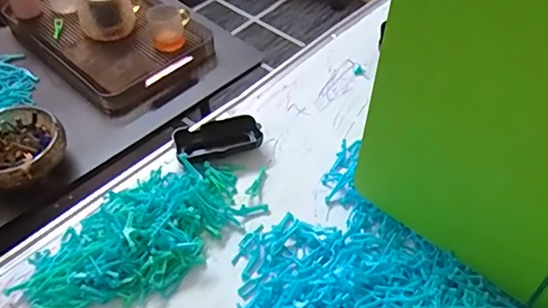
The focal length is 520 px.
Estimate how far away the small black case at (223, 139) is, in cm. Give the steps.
Edge pixels: (176, 148), (260, 130)
True size ≈ 11.1 cm
Size in pixels = √((260 - 176)² + (148 - 130)²) = 86 px
Distance = focal length × true size / size in pixels = 520 × 11.1 / 86 = 67.1 cm
